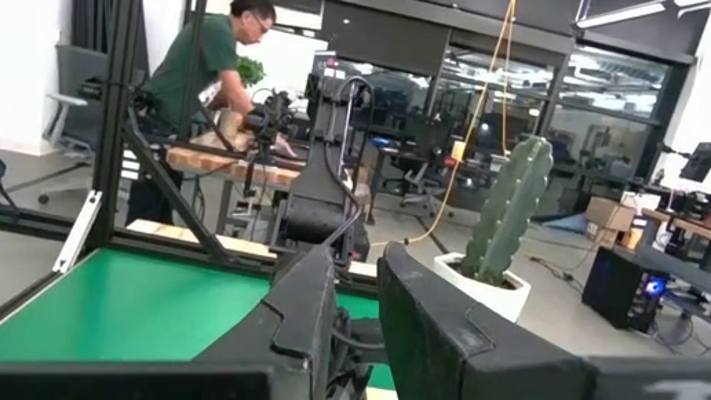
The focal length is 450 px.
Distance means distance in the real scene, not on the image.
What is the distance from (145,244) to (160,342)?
0.950ft

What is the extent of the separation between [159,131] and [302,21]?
8.928ft

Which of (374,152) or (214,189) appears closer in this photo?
(214,189)

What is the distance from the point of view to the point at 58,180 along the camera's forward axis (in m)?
3.11

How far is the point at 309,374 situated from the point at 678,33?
5.55 metres

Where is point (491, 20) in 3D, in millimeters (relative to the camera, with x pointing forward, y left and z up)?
(4231, -1258, 1678)

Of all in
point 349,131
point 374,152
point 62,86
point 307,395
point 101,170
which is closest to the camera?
point 307,395

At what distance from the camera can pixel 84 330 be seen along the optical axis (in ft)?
1.76

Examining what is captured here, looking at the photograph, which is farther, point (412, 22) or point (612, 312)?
point (412, 22)

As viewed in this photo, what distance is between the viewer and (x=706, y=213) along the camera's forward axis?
313.6 cm

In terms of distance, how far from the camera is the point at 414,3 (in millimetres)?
4134

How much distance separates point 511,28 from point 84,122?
3.70 m

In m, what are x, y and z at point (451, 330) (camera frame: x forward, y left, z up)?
(0.065, -0.014, -0.019)

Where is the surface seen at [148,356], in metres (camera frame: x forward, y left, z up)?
(0.519, 0.248, -0.187)

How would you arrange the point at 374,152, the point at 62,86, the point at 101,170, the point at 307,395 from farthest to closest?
the point at 374,152 > the point at 62,86 > the point at 101,170 > the point at 307,395

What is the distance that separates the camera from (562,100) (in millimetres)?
4555

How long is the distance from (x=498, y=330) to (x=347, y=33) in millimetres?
4400

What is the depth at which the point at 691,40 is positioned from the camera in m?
4.43

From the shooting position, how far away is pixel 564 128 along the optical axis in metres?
4.63

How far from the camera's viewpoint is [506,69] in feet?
14.26

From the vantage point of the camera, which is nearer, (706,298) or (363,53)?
(706,298)

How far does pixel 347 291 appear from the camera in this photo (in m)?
0.82

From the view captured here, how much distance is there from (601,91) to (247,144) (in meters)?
4.01
